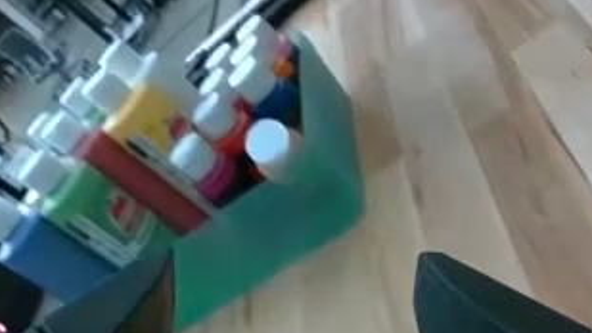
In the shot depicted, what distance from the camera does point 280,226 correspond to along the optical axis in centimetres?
40.3

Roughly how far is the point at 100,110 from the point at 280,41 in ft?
0.497

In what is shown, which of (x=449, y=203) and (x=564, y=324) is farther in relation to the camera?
(x=449, y=203)

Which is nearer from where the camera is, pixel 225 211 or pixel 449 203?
pixel 449 203

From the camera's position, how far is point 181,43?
4498 millimetres

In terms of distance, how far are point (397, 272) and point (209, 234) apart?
127 millimetres

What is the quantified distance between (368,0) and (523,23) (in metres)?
0.228

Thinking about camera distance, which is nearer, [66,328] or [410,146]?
[66,328]

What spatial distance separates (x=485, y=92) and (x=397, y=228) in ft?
0.340

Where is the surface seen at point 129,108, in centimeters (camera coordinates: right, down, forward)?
(-12.3, -4.3, 44.7)

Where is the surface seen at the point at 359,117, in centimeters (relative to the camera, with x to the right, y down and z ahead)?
(4.8, -3.8, 48.8)

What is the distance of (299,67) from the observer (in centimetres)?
45.3

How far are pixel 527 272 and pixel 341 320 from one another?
110mm

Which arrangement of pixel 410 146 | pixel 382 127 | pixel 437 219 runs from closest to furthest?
pixel 437 219, pixel 410 146, pixel 382 127

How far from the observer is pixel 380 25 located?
0.565 m

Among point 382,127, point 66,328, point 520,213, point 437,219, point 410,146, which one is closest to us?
point 66,328

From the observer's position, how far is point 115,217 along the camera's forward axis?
43.6 centimetres

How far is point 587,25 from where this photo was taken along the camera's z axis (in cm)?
37.2

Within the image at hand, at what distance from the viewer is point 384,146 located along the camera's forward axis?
439 mm

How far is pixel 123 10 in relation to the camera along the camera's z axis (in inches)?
210.78

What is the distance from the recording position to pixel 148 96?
45.3 cm

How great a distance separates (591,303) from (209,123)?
0.887 feet

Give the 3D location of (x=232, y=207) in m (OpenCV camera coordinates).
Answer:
(-0.041, 0.026, 0.391)
